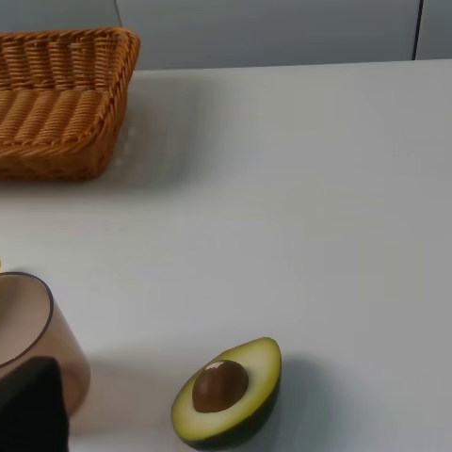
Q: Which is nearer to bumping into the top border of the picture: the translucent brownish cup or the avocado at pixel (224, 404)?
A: The translucent brownish cup
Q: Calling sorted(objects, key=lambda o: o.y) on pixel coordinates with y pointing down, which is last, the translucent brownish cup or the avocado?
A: The avocado
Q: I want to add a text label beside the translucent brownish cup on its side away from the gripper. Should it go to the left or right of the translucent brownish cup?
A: Left
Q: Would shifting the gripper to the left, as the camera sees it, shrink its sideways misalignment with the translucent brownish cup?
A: Yes
